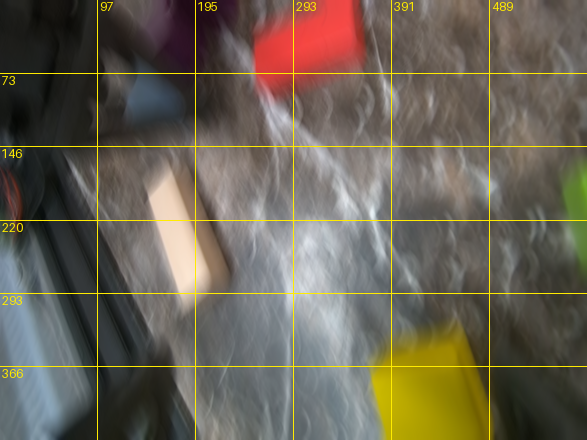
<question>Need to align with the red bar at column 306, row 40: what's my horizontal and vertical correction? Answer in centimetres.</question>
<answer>Left 1.4 cm, up 7.2 cm</answer>
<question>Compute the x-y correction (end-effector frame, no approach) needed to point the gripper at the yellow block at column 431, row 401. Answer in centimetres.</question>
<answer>Right 3.1 cm, down 1.5 cm</answer>
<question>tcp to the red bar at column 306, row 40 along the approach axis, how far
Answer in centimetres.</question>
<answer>11.5 cm</answer>
